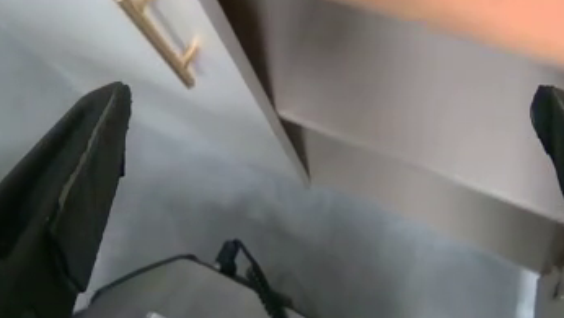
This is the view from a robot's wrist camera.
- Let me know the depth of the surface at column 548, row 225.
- 816 millimetres
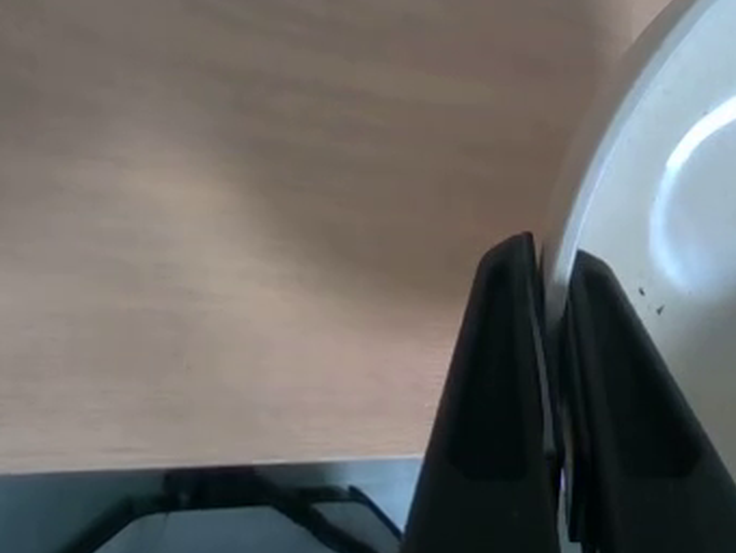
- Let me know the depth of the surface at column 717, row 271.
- 161 millimetres
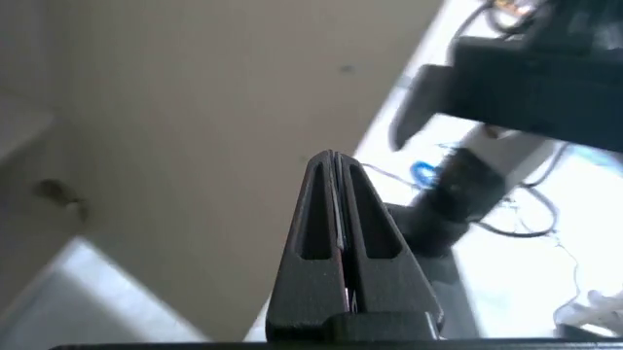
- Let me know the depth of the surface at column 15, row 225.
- 600 millimetres
